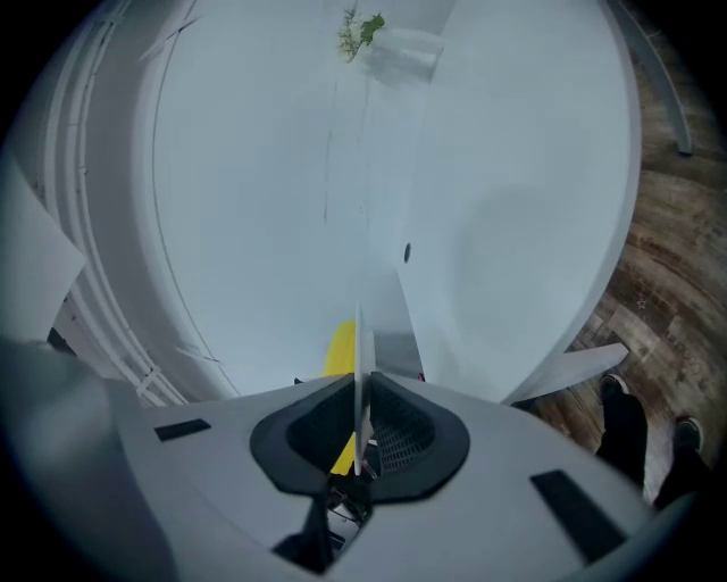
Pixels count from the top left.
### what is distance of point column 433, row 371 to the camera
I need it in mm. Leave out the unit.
262

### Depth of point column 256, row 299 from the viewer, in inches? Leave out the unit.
34.8

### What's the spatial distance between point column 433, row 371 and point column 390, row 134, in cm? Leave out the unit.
72.4

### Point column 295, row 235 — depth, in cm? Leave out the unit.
69.8

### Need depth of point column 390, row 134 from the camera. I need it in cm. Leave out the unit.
48.4

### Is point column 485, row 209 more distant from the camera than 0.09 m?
yes

